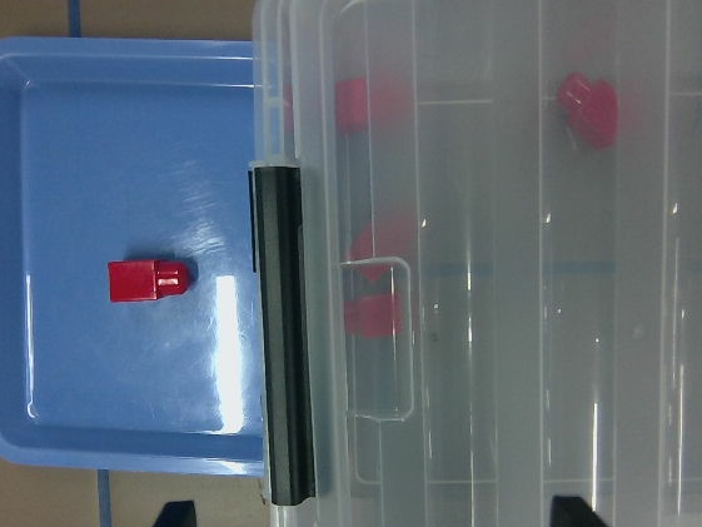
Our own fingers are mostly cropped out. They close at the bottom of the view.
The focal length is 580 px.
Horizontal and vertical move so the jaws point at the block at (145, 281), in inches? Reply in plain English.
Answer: Needs 5.9 in to the left and 1.7 in up to point at the block at (145, 281).
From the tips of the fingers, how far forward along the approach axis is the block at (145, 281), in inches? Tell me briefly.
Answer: 11.4 in forward.
